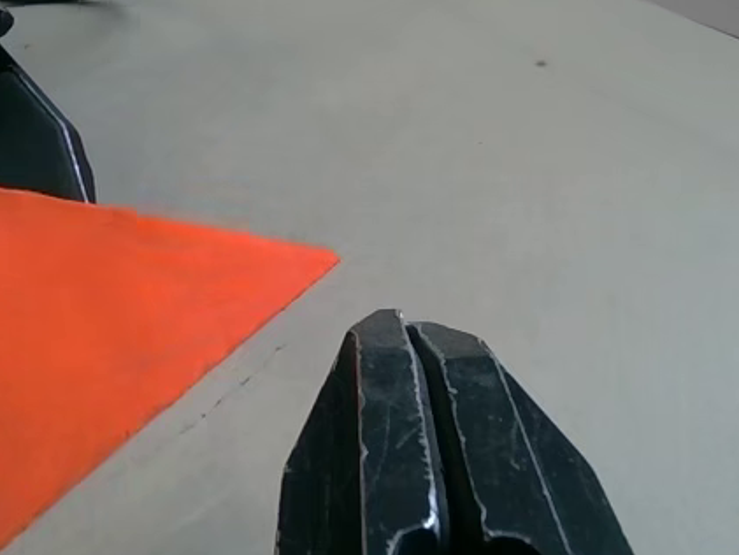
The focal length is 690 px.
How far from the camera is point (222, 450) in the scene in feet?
0.470

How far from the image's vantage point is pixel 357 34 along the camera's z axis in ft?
0.792

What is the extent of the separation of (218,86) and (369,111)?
0.053m

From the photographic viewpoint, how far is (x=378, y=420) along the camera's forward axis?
68 mm

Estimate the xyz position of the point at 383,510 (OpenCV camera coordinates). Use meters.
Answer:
(0.001, 0.020, 0.059)

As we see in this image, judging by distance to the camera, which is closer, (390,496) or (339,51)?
(390,496)

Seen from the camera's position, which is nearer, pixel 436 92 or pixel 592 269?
pixel 592 269

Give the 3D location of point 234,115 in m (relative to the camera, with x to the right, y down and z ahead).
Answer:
(-0.043, -0.052, 0.216)

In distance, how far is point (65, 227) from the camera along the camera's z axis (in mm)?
171

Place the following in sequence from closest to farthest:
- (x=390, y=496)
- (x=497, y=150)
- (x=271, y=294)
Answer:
1. (x=390, y=496)
2. (x=271, y=294)
3. (x=497, y=150)

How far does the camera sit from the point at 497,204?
184 mm

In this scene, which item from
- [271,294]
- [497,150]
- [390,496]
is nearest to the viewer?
[390,496]

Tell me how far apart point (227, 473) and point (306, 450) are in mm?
74

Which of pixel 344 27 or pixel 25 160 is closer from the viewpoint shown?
pixel 25 160

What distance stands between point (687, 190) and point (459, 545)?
0.152 m

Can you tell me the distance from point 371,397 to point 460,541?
16 millimetres

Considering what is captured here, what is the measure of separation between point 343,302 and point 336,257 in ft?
0.048

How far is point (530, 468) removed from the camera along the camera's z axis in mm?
65

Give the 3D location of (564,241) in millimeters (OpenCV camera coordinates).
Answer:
(50, -9, 174)

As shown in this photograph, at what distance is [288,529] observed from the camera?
0.064 metres

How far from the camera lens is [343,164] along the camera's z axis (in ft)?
0.648

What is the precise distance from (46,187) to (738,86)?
202 mm

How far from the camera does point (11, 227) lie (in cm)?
17.2
